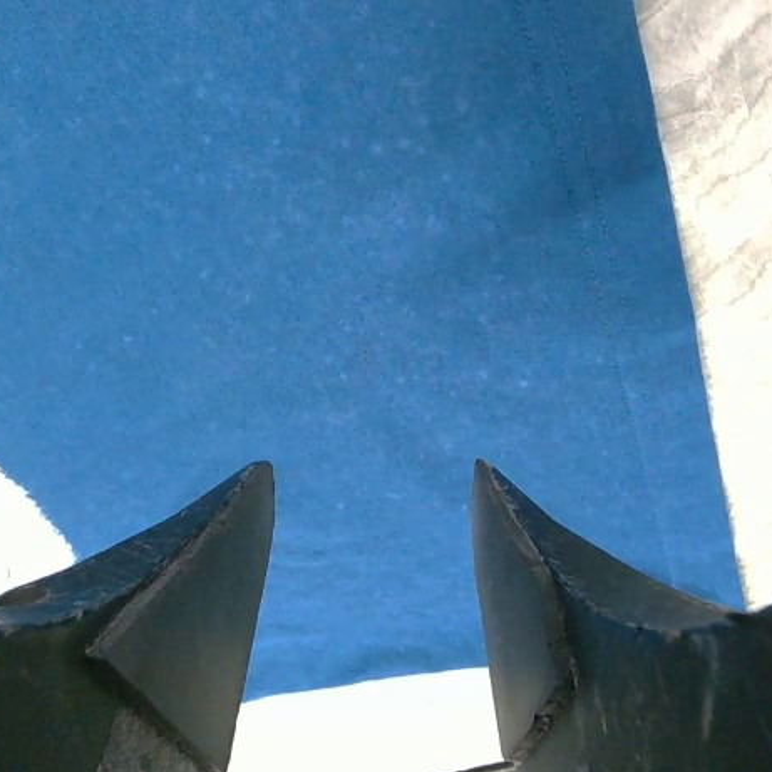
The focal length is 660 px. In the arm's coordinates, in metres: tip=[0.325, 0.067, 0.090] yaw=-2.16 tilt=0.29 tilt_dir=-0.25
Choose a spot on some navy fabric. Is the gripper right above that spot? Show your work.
Navy fabric: at (169, 243)
Going straight down, the gripper lands at: (404, 318)
Gap right in the picture ≈ -0.074 m
Gap up in the picture ≈ 0.024 m
Picture right, in the arm's axes = (cos(yaw), sin(yaw)) = (cos(-2.16), sin(-2.16)) = (-0.556, -0.831)
Picture up, in the arm's axes = (-sin(yaw), cos(yaw)) = (0.831, -0.556)
Move = gap right × picture right + gap up × picture up = -0.074 × (-0.556, -0.831) + 0.024 × (0.831, -0.556) = (0.061, 0.048) m
New position = tip + move = (0.325, 0.067) + (0.061, 0.048) = (0.386, 0.115) m
Distance to move = √(0.061² + 0.048²) = 0.078 m
Lined up (within 0.02 m)? 0.078 ≥ 0.02, so no
